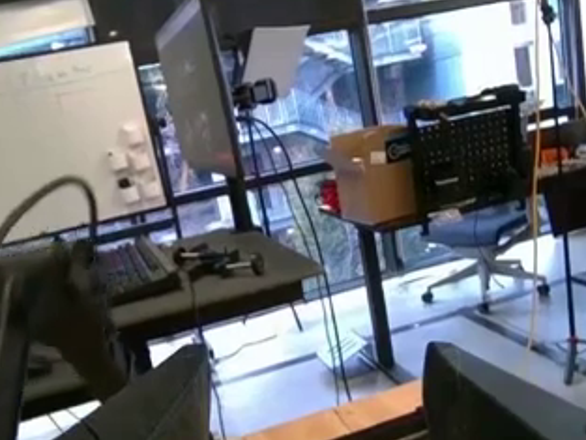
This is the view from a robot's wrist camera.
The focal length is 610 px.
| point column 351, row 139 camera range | 2.51 m. |
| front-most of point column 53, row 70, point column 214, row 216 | Point column 53, row 70. |
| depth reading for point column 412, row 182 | 2.42 m. |
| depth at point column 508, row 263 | 3.63 m. |
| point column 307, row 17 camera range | 3.59 m. |
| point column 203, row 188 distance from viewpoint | 3.50 m. |
